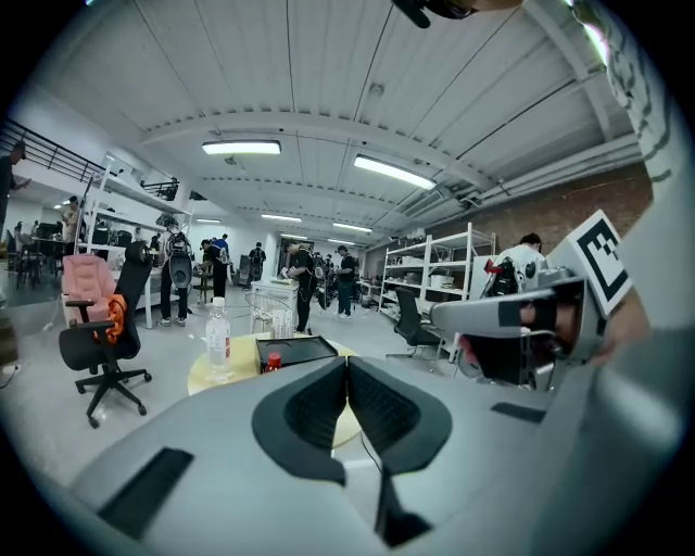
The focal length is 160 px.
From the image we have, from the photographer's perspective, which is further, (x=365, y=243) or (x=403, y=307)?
(x=365, y=243)

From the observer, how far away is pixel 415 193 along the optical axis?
301.7 centimetres

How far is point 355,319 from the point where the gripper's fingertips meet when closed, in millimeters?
3879

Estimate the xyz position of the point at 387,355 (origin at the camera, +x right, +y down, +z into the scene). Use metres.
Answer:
(0.557, 1.097, 2.117)

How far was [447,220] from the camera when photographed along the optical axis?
128.39 inches

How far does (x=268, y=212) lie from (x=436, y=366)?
18.153 feet

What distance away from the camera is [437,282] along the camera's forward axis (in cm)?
264.6

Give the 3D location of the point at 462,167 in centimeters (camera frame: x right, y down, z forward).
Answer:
(167.7, -160.0, 183.5)

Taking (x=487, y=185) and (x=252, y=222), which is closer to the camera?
(x=487, y=185)

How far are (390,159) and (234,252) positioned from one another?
4730 millimetres

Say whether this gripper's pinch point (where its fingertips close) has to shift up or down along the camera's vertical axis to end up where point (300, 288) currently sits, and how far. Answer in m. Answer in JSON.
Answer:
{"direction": "down", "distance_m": 0.115}

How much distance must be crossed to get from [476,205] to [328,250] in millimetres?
3893

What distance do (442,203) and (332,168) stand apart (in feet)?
7.127

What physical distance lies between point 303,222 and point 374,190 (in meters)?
2.406

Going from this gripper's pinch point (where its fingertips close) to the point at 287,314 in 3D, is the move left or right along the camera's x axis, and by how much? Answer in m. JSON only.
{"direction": "left", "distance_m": 0.280}

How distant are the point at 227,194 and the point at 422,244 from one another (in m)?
5.164

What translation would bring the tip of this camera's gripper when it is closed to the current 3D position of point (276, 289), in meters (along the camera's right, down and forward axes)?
(-0.934, 0.109, 1.931)

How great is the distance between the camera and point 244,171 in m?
2.420

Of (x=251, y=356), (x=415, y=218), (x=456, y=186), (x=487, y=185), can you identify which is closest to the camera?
(x=251, y=356)

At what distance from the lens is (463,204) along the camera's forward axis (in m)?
2.480

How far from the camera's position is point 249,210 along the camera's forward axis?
14.298 feet

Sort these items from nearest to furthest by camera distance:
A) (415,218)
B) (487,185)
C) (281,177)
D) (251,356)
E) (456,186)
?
(251,356) → (487,185) → (456,186) → (281,177) → (415,218)

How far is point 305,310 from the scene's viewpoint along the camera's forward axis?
241.7cm

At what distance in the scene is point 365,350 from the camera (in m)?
2.277

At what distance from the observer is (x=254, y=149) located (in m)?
1.651

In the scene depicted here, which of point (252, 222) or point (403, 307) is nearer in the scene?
point (403, 307)

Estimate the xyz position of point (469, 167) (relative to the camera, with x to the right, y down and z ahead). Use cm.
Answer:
(185.1, -165.6, 185.6)
